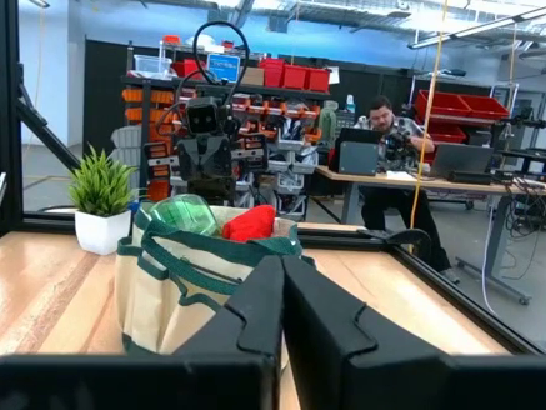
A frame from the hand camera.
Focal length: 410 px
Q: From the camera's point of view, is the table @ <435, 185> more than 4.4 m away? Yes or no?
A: no
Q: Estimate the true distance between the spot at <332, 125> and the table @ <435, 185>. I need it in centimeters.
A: 68.8 cm
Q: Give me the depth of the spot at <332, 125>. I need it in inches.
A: 97.3 in
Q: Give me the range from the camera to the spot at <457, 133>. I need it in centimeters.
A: 501.1 cm
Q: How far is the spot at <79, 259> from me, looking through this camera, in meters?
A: 0.619 m
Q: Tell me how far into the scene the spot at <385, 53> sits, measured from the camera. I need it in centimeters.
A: 532.0 cm
